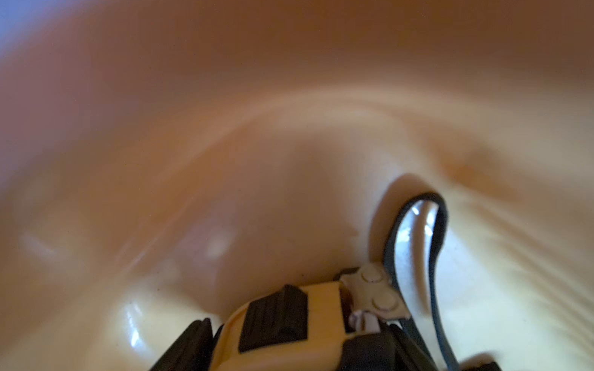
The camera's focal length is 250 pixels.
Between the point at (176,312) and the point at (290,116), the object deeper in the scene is the point at (176,312).
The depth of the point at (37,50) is 74 mm.
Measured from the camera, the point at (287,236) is 87 mm away.
